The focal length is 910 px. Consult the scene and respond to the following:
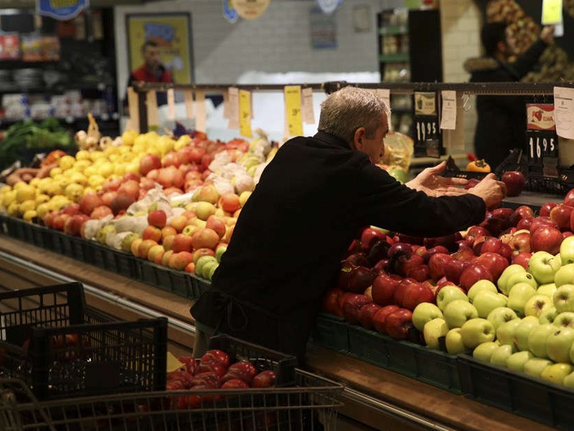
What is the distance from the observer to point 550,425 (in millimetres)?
2345

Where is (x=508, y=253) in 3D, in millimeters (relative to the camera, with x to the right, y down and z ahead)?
(760, 132, 3102)

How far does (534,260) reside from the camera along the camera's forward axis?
2846 millimetres

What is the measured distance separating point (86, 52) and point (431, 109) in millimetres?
11138

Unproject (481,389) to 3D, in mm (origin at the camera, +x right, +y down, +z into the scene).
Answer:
(553, 494, 2574)

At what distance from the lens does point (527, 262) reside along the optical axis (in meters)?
2.94

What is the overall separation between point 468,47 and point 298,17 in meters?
6.60

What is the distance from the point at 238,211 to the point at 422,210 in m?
1.77

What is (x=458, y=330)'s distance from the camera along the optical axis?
273 cm

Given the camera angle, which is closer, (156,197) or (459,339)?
(459,339)

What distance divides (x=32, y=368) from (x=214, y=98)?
1189cm

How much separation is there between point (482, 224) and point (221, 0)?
11.7m

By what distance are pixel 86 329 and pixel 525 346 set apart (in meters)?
1.20

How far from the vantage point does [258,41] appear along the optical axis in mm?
14900

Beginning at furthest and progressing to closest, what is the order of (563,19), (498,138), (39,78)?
(39,78), (563,19), (498,138)

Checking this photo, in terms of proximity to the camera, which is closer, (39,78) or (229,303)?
(229,303)

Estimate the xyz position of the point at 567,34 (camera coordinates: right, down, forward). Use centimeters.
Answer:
(266, -172, 853)

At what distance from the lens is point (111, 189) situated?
582 cm

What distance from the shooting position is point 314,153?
3.08 meters

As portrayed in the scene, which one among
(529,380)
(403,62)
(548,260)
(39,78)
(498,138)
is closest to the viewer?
(529,380)

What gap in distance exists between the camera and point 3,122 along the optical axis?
1346 cm

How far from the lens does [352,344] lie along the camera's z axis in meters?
3.16

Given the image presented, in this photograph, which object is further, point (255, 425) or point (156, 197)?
point (156, 197)
